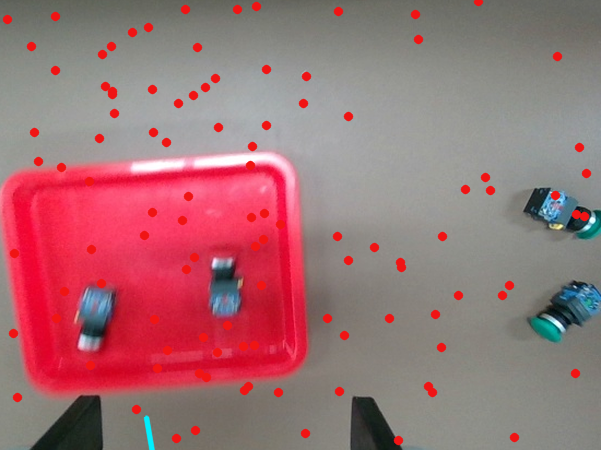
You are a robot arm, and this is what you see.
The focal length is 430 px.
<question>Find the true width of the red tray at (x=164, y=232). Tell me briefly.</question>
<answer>About 33.6 cm, judging by the image.</answer>
